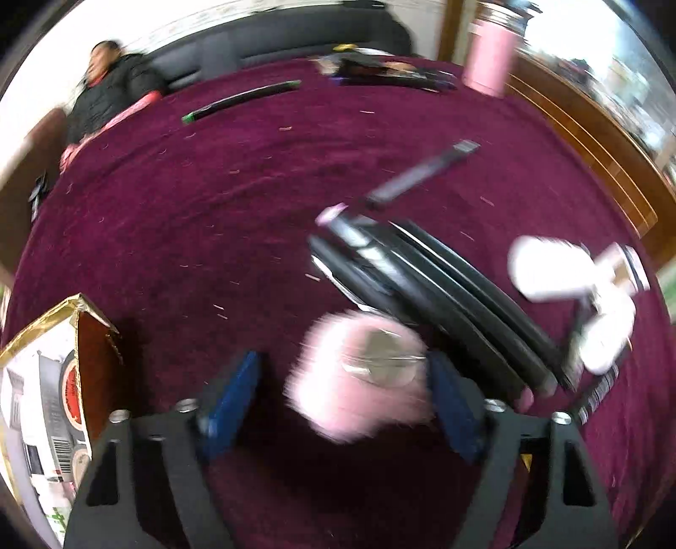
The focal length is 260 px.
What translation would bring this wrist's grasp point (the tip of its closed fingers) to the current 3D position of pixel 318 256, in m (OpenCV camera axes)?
(-0.010, -0.050, 0.002)

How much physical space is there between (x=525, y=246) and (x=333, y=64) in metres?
0.325

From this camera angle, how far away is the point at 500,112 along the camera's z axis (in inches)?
9.86

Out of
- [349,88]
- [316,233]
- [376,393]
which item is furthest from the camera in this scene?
[349,88]

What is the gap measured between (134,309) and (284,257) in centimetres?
10.4

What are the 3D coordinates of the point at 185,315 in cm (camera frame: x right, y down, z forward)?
(-8.4, 1.6, 12.4)

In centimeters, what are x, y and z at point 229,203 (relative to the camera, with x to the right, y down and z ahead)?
(-7.5, -5.7, 16.0)

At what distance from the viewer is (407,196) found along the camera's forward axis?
162 mm

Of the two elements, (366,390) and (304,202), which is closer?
(366,390)

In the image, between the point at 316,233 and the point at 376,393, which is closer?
the point at 376,393

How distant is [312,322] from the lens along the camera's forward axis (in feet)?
0.406

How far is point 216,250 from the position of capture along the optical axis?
14.2 cm

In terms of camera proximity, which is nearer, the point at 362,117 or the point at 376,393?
the point at 376,393

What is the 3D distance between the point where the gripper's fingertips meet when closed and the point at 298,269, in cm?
4.9

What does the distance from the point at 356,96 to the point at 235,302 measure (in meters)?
0.260

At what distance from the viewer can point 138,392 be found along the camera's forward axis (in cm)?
10.3

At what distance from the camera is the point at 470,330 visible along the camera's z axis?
103mm

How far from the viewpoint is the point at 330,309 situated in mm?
127

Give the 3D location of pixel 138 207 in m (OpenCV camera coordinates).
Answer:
(-0.171, -0.067, 0.165)

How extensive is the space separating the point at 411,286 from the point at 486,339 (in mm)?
43

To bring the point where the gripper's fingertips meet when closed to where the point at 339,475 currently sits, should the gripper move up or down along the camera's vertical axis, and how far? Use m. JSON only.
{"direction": "down", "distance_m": 0.048}

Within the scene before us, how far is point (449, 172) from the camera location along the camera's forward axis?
0.580ft

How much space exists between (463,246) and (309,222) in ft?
0.312

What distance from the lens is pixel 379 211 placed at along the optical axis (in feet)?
0.510

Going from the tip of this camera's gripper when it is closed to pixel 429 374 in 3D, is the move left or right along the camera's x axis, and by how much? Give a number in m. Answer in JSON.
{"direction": "right", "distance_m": 0.036}

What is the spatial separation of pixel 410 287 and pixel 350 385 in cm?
5.2

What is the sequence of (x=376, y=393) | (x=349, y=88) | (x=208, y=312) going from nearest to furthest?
(x=376, y=393) → (x=208, y=312) → (x=349, y=88)
